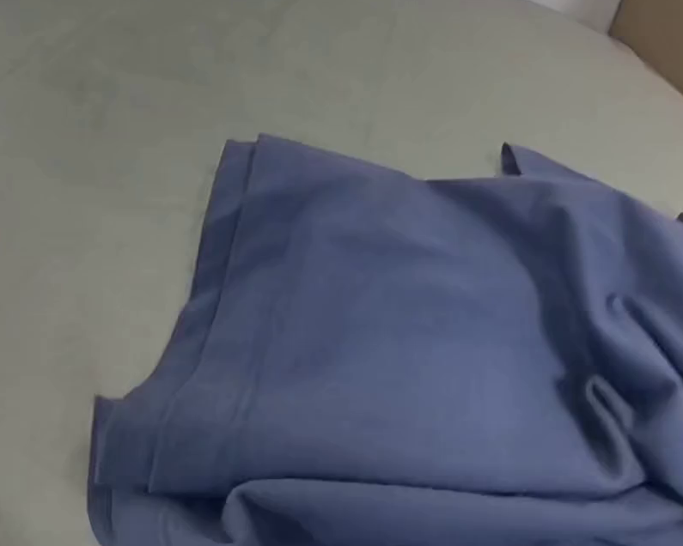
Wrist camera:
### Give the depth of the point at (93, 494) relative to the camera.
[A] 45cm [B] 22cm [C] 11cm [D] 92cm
[C]

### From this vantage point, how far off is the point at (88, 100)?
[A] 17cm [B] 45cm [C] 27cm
[C]

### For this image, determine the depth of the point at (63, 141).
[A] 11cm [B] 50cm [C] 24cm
[C]

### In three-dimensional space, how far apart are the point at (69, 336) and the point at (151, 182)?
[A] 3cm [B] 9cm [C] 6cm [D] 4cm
[B]

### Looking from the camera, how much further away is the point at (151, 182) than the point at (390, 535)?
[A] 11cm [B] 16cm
[A]

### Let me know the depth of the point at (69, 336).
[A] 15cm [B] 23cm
[A]

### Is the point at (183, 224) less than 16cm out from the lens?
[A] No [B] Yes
[A]

